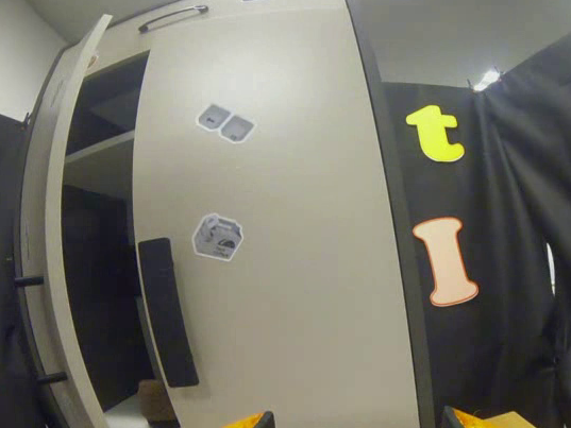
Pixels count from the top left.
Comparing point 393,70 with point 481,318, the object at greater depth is point 393,70.
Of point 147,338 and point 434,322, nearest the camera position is point 147,338.
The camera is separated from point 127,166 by 21 in.
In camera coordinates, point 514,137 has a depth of 39 in.
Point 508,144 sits 40 in from the camera.
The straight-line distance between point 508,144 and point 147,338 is 51 in.
